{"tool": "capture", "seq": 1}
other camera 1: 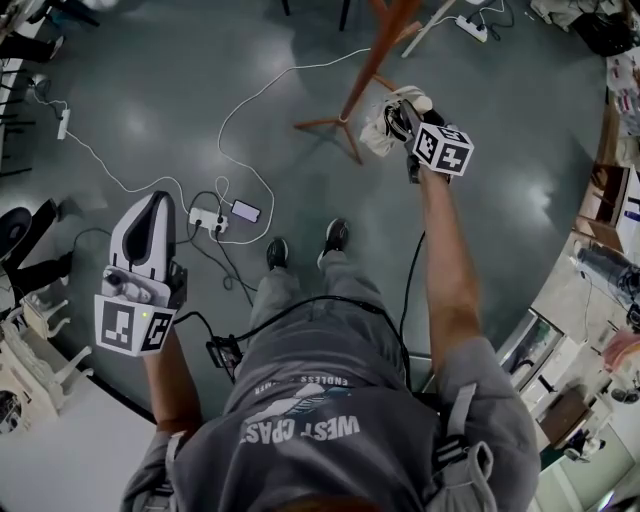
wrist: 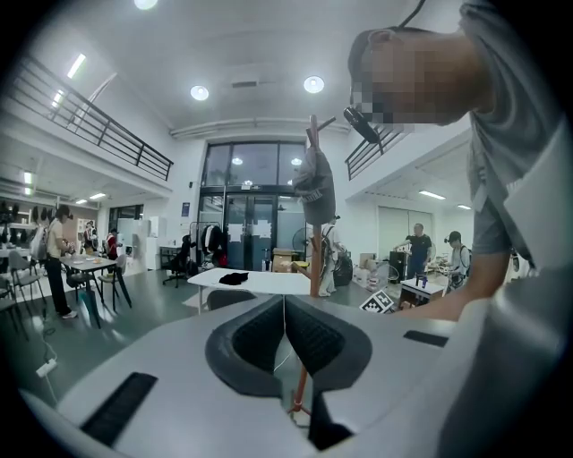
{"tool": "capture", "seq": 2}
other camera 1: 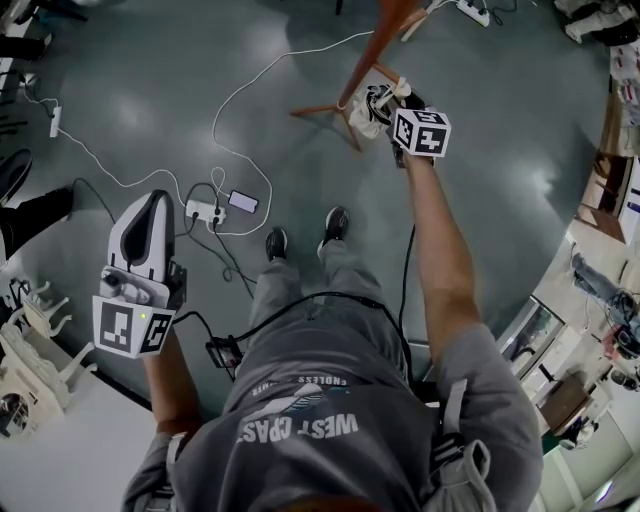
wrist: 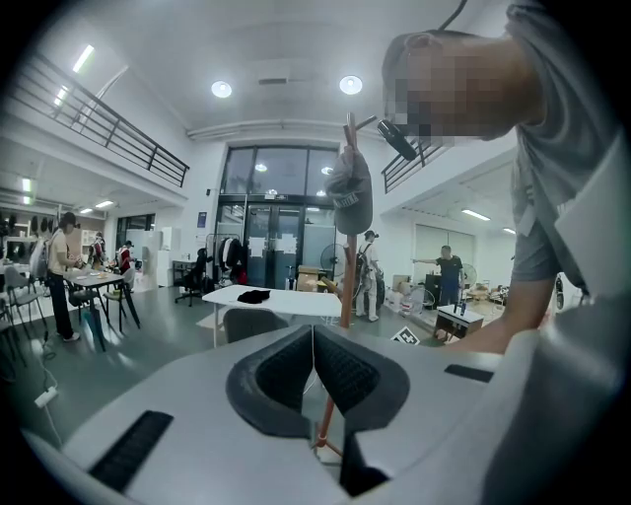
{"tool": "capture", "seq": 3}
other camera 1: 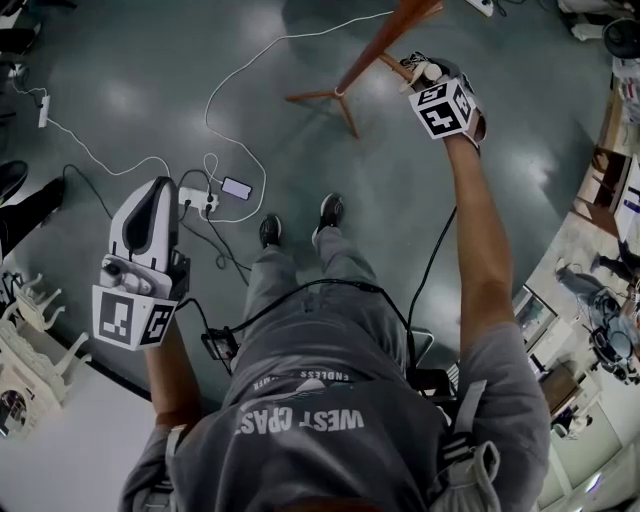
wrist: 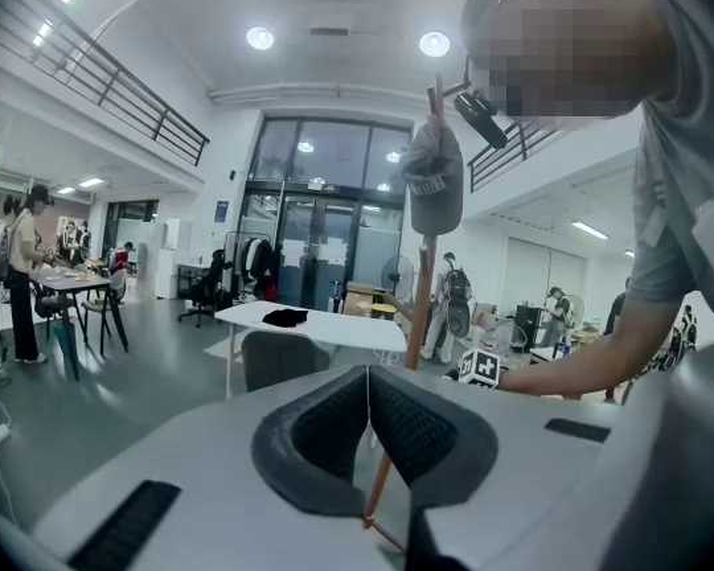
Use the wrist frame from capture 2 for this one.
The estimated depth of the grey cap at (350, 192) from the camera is 0.37 meters.
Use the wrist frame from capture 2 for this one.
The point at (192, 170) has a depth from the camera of 3.69 meters.
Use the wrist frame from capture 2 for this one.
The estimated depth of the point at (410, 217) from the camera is 3.98 meters.
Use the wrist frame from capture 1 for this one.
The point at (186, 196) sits 3.86 meters from the camera.
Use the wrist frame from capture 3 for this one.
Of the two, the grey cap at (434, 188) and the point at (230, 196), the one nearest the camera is the grey cap at (434, 188).
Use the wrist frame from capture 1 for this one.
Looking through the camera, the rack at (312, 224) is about 0.47 meters away.
